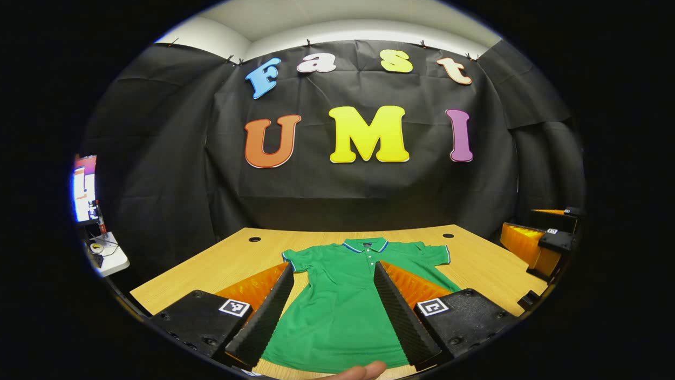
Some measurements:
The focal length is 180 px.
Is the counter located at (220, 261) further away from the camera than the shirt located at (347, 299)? yes
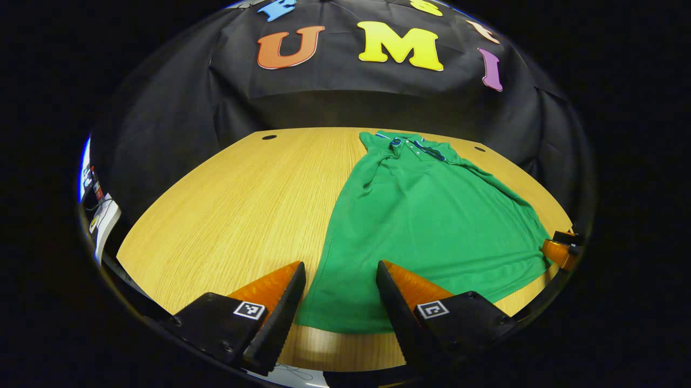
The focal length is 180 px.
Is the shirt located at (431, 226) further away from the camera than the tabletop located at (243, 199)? no
